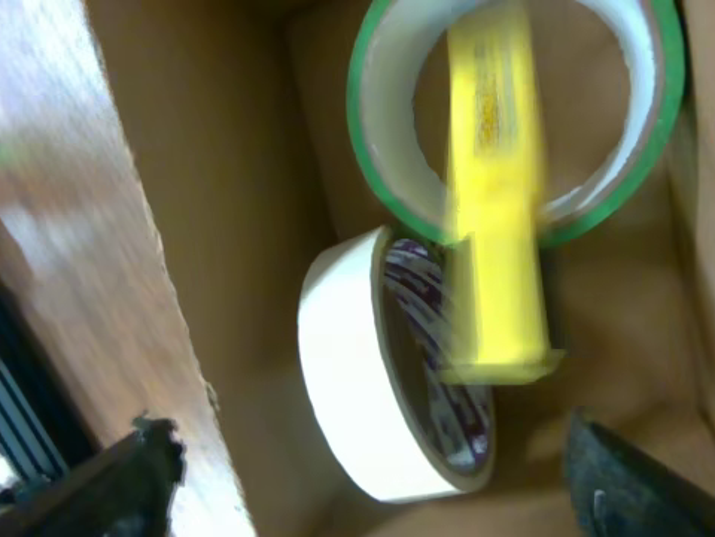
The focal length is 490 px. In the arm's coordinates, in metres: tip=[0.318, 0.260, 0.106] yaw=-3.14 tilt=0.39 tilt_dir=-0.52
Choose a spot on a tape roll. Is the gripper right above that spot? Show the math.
Tape roll: pixel (407, 427)
Spot straight below the gripper: (469, 289)
Error right in the picture ≈ -0.001 m
Error up in the picture ≈ -0.012 m
Picture right, in the arm's axes = (cos(yaw), sin(yaw)) = (cos(-3.14), sin(-3.14)) = (-1.000, -0.002)
Picture up, in the arm's axes = (-sin(yaw), cos(yaw)) = (0.002, -1.000)
Move = error right · picture right + error up · picture up = -0.001 · (-1.000, -0.002) + (-0.012) · (0.002, -1.000) = (0.001, 0.012) m
Goal = tip + move = (0.318, 0.260) + (0.001, 0.012) = (0.319, 0.272) m
Length of the move = √(0.001² + 0.012²) = 0.012 m
Lined up (within 0.02 m)? 0.012 < 0.02, so yes
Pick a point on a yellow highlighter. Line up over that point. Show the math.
Yellow highlighter: pixel (504, 355)
Spot straight below the gripper: (469, 289)
Error right in the picture ≈ 0.022 m
Error up in the picture ≈ 0.009 m, after correcting for the viewing angle (in raw pixels, the point is below the landing spot)
Picture right, in the arm's axes = (cos(yaw), sin(yaw)) = (cos(-3.14), sin(-3.14)) = (-1.000, -0.002)
Picture up, in the arm's axes = (-sin(yaw), cos(yaw)) = (0.002, -1.000)
Move = error right · picture right + error up · picture up = 0.022 · (-1.000, -0.002) + 0.009 · (0.002, -1.000) = (-0.022, -0.009) m
Goal = tip + move = (0.318, 0.260) + (-0.022, -0.009) = (0.296, 0.251) m
Length of the move = √((-0.022)² + (-0.009)²) = 0.024 m
Lined up before the move (within 0.02 m)? 0.024 ≥ 0.02, so no
